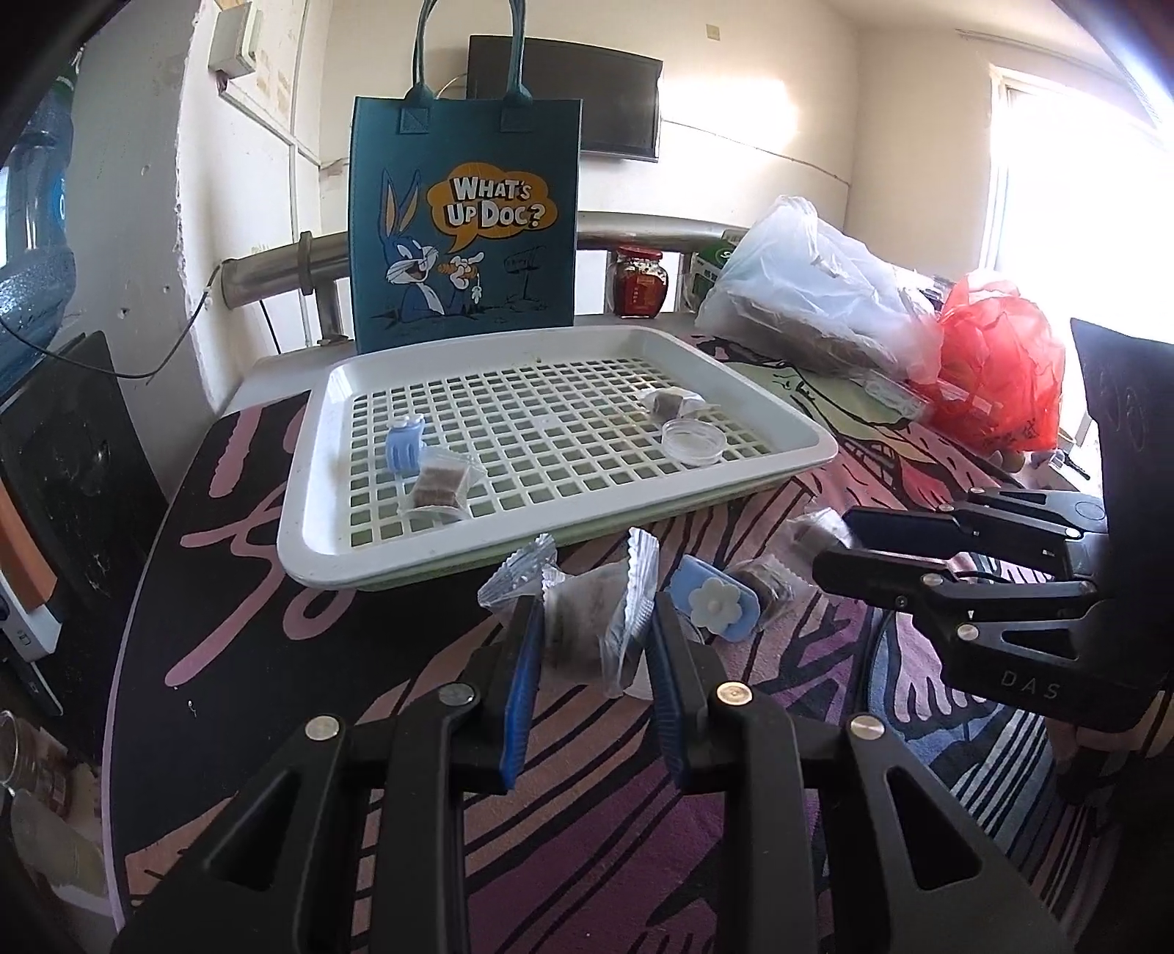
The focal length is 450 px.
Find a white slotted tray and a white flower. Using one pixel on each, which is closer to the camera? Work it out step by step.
White slotted tray: pixel (548, 412), depth ≈ 31.8 cm
White flower: pixel (715, 607), depth ≈ 17.0 cm
Comparison: 17.0 < 31.8
Closer: white flower
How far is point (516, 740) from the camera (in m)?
0.08
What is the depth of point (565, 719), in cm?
14.9
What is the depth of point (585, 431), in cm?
29.6
